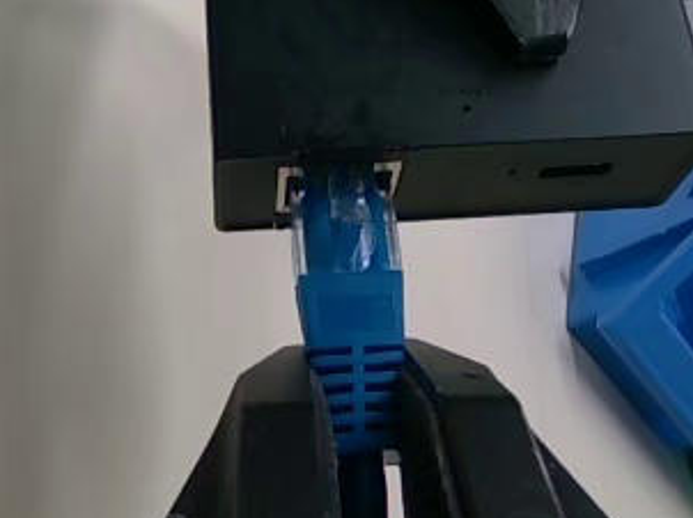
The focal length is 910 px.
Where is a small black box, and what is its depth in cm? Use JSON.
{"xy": [356, 51], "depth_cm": 10.4}
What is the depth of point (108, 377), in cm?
20.7
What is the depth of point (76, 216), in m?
0.223
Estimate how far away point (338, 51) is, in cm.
10.4
